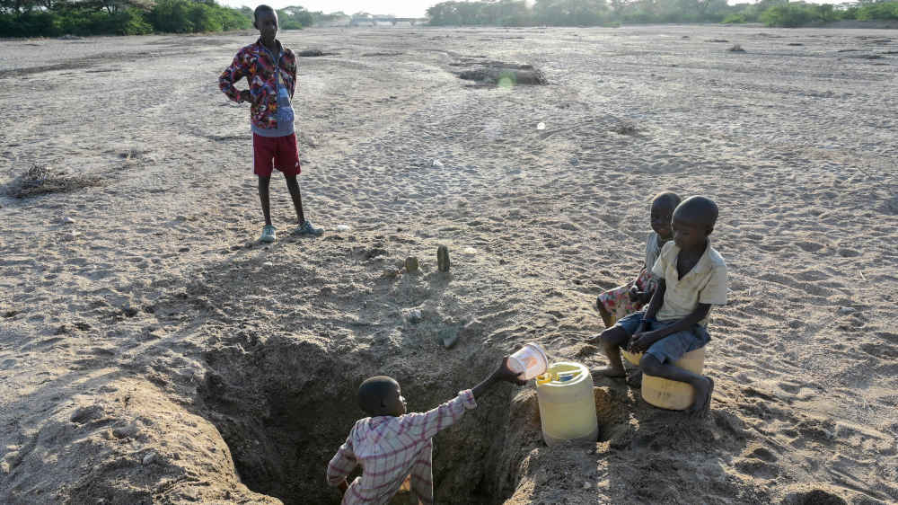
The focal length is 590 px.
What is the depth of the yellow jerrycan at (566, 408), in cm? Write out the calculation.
Edge pixels: (566, 361), (566, 442)
Physical size ≈ 36.3 cm
Size in the image = 442 - 361 = 81 px
Distance from the camera = focal length * physical size / size in the image = 590 * 36.3 / 81 = 264.4 cm
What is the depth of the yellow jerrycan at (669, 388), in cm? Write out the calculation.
Edge pixels: (622, 356), (705, 356)
Physical size ≈ 37.1 cm
Size in the image = 705 - 622 = 83 px
Distance from the camera = focal length * physical size / size in the image = 590 * 37.1 / 83 = 263.7 cm
